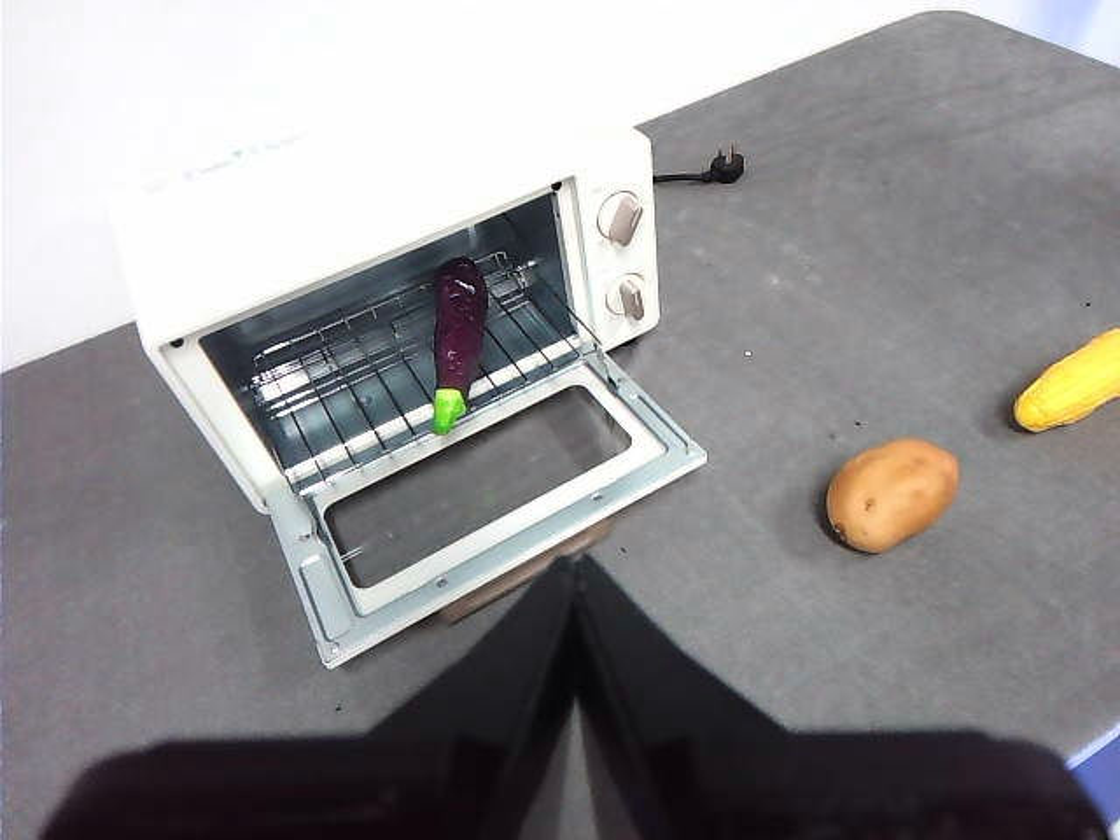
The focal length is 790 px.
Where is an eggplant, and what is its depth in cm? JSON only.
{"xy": [459, 335], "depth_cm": 58.1}
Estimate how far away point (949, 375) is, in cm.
64.7
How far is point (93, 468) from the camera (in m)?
0.703
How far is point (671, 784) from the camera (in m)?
0.061
